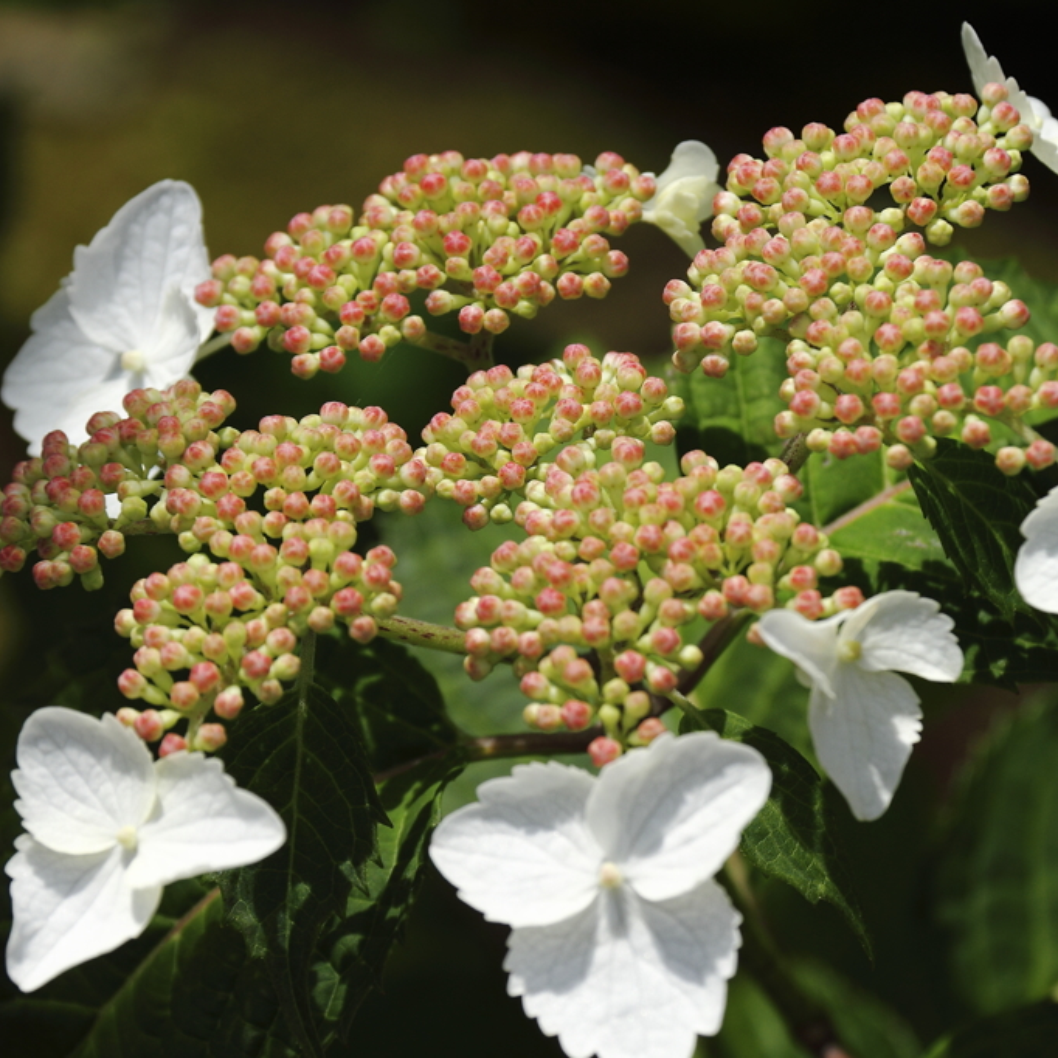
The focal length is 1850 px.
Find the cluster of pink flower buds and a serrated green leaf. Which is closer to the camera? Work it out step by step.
Cluster of pink flower buds: at (430, 256), depth ≈ 21.1 cm
Serrated green leaf: at (315, 846), depth ≈ 18.2 cm
Depths: 18.2 < 21.1
Closer: serrated green leaf
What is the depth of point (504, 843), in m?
0.170
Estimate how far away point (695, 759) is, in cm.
16.5
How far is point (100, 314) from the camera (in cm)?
22.2
